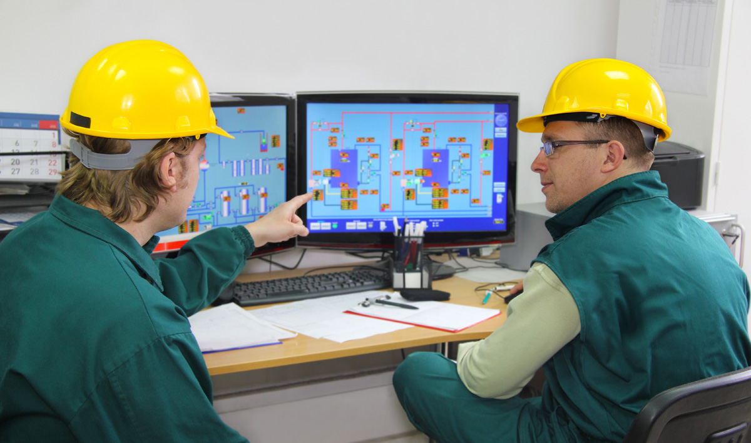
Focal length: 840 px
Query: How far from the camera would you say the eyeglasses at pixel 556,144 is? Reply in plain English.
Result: About 1.60 m from the camera.
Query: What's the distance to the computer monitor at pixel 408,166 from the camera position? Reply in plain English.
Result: Its depth is about 2.08 m.
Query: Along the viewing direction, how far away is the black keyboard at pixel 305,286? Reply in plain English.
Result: The black keyboard at pixel 305,286 sits about 1.94 m away.
